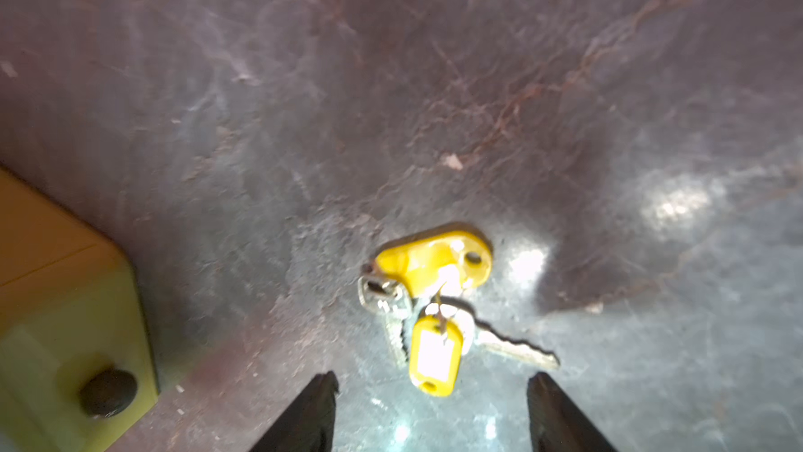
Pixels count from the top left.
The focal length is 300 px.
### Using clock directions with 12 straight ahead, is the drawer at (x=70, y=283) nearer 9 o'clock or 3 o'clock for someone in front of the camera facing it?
3 o'clock

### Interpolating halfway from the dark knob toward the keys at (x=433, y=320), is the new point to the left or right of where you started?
right

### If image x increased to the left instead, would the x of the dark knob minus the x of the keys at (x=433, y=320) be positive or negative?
positive

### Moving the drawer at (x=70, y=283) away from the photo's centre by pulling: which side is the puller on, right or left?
left

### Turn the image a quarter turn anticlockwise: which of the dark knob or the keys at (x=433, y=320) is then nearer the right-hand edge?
the dark knob

